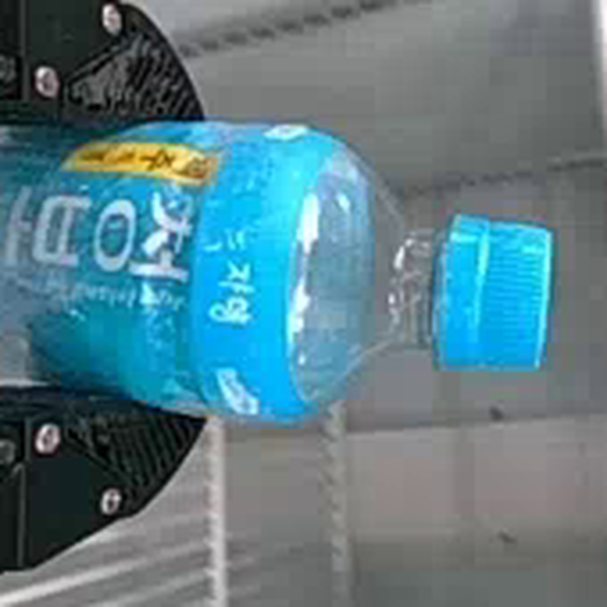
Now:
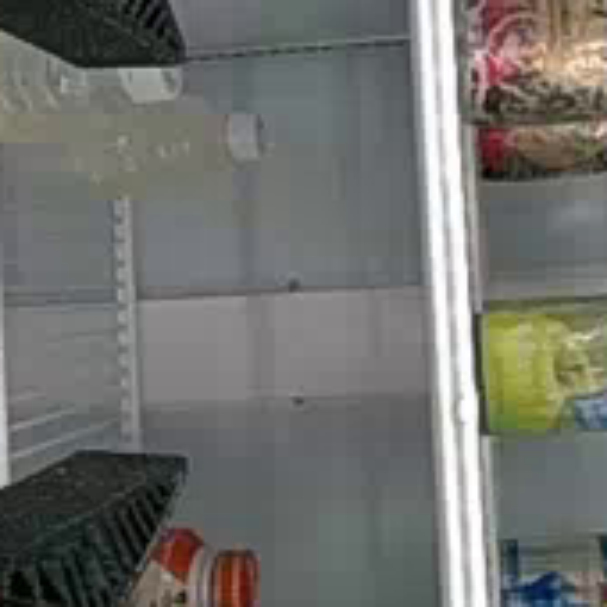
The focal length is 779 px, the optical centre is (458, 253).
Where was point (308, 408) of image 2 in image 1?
[517, 548]
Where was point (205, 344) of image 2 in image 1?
[411, 477]
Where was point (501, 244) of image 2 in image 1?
out of view
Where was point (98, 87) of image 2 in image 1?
hidden
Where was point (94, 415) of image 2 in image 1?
[307, 552]
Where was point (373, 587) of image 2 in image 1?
out of view
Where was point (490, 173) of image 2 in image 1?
out of view
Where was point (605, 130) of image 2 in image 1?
out of view
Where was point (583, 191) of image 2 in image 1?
out of view
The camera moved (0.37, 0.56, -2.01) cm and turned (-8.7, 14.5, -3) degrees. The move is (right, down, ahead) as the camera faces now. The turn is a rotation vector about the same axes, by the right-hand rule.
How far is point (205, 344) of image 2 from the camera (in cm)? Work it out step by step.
Same point in image 1: (411, 477)
Lens distortion: small
Corrected for the turn = (411, 477) rotated by (8.7, -14.5, 3) degrees = (201, 353)
Parallax in y = 353 − 344 = 9 px, too small to triangulate
Depth by eye ≈ 62.7 cm
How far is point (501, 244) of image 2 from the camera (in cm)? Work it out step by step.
Same point in image 1: out of view, so can't triangulate
Depth by eye ≈ 61.9 cm
